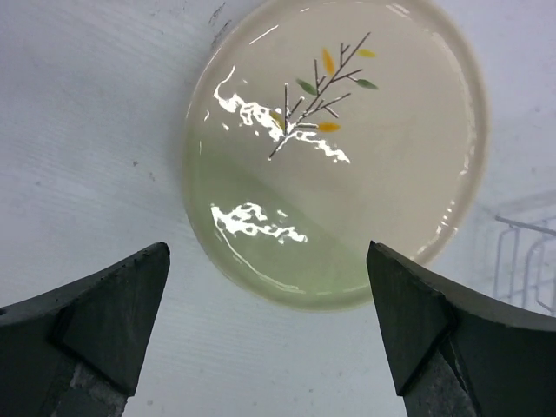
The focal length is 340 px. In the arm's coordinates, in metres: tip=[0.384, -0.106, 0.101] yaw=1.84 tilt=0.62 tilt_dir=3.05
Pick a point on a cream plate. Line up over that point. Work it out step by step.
Cream plate: pixel (296, 180)
Where the gripper would land: (242, 222)
Gap right in the picture ≈ 0.034 m
Gap up in the picture ≈ 0.026 m
Picture right, in the arm's axes = (cos(yaw), sin(yaw)) = (cos(1.84), sin(1.84)) = (-0.266, 0.964)
Picture up, in the arm's axes = (-sin(yaw), cos(yaw)) = (-0.964, -0.266)
Move = gap right × picture right + gap up × picture up = 0.034 × (-0.266, 0.964) + 0.026 × (-0.964, -0.266) = (-0.034, 0.026) m
Goal = tip + move = (0.384, -0.106) + (-0.034, 0.026) = (0.350, -0.080) m
Distance to move = √((-0.034)² + 0.026²) = 0.043 m
Lined up to begin with (within 0.02 m)? 0.043 ≥ 0.02, so no
